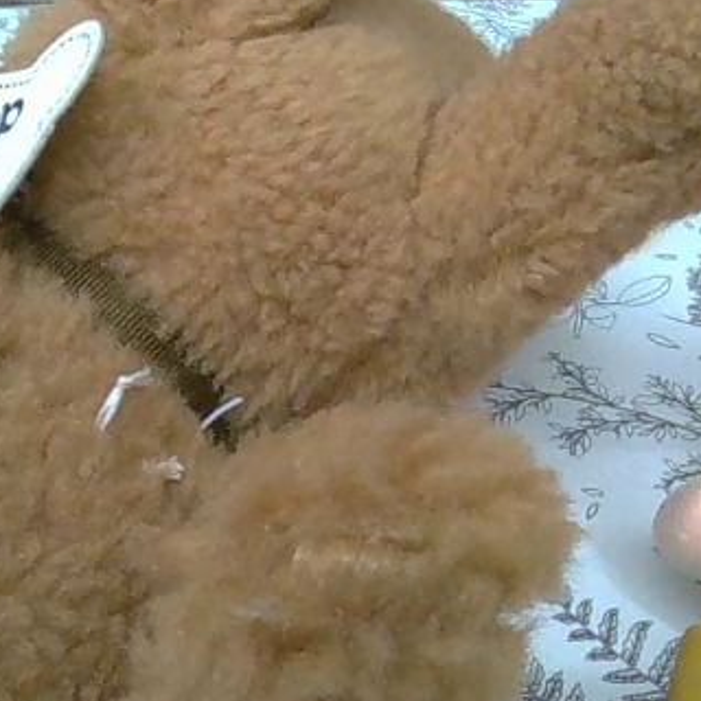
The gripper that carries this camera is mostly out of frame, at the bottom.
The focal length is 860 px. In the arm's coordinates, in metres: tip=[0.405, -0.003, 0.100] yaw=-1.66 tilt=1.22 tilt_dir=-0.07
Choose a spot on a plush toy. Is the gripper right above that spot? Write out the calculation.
Plush toy: at (130, 513)
Spot straight below the gripper: (247, 675)
Error right in the picture: about -0.015 m
Error up in the picture: about 0.024 m
Picture right, in the arm's axes = (cos(yaw), sin(yaw)) = (cos(-1.66), sin(-1.66)) = (-0.089, -0.996)
Picture up, in the arm's axes = (-sin(yaw), cos(yaw)) = (0.996, -0.089)
Move = error right * picture right + error up * picture up = -0.015 * (-0.089, -0.996) + 0.024 * (0.996, -0.089) = (0.025, 0.013) m
New position = tip + move = (0.405, -0.003) + (0.025, 0.013) = (0.430, 0.010) m
Distance to move = sqrt(0.025^2 + 0.013^2) = 0.028 m
Lined up (within 0.02 m)? 0.028 >= 0.02, so no
